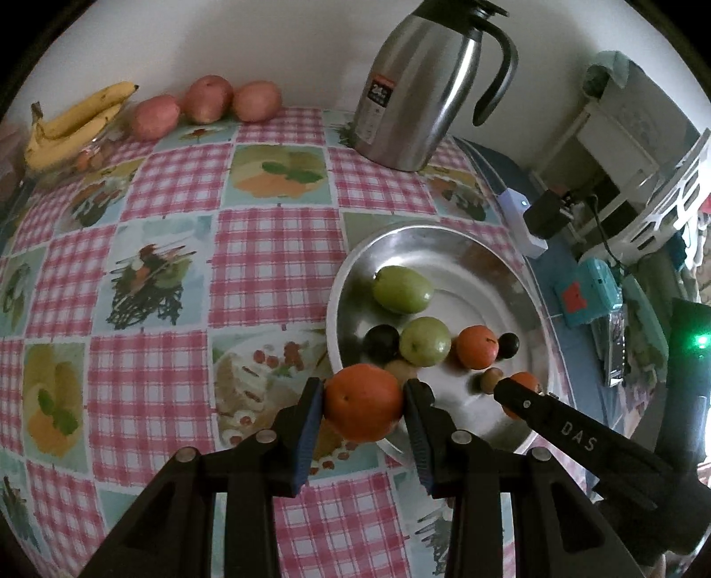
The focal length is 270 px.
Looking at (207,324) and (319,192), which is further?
(319,192)

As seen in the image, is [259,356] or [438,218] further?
[438,218]

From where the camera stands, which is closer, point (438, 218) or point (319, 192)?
point (319, 192)

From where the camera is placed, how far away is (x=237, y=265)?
213 millimetres

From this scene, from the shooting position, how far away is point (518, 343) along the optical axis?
238 millimetres

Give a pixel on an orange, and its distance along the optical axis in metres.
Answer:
(362,407), 0.101 metres

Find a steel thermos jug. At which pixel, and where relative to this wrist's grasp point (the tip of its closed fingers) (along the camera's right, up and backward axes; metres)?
(422, 84), offset (0.069, 0.287, -0.088)

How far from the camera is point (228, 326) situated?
192 mm

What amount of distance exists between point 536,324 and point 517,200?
21.9 cm

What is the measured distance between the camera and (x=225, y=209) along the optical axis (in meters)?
0.23

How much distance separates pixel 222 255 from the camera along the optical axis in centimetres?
21.3

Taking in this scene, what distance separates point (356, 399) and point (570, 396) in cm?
32.5

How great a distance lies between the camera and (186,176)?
0.23 meters

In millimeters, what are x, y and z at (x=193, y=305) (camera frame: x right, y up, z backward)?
(-133, 6, -190)

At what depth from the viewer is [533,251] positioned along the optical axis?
0.33 metres

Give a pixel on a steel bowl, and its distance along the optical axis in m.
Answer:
(449,242), 0.263 m

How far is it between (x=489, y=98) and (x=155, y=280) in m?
0.37

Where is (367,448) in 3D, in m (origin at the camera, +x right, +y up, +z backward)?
(0.005, -0.100, -0.186)

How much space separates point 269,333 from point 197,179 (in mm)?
198

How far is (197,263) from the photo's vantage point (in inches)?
8.01
